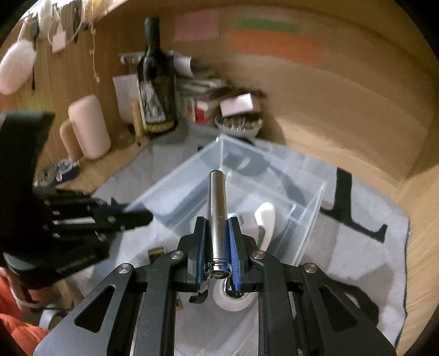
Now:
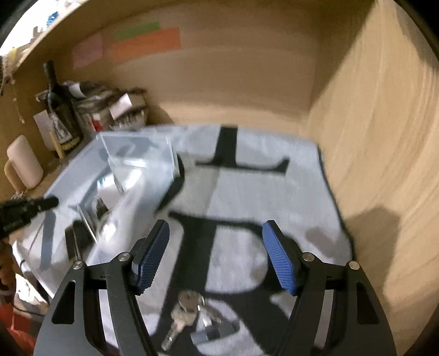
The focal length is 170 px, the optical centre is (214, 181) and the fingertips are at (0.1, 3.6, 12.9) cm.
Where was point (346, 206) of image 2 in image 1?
[412, 286]
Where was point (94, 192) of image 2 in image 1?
[195, 208]
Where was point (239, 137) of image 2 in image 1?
[353, 190]
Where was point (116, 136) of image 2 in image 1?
[237, 144]
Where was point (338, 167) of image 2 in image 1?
[418, 251]
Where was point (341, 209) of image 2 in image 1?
[407, 288]
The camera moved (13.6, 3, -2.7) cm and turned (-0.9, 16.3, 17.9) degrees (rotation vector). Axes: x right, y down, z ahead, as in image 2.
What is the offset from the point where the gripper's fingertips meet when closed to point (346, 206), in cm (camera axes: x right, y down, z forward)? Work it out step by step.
Match in image 1: (412, 286)
Lens distortion: too large to triangulate
Estimated depth: about 19.5 cm
Right of the camera: about 19.6 cm
Down from the camera: about 3.6 cm
Offset = (right, down, depth) - fingertips = (19.6, 3.6, 19.5) - (0.1, 3.6, 12.9) = (19.5, 0.0, 6.6) cm
Between the fingers? no
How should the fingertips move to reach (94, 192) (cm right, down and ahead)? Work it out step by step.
Match in image 1: (195, 208)
Lens distortion: too large to triangulate
Estimated depth: about 25.7 cm
Right of the camera: about -22.3 cm
Down from the camera: about 2.0 cm
Offset = (right, down, depth) - fingertips = (-22.3, 2.0, 25.7) - (0.1, 3.6, 12.9) = (-22.4, -1.6, 12.8) cm
Between the fingers? no
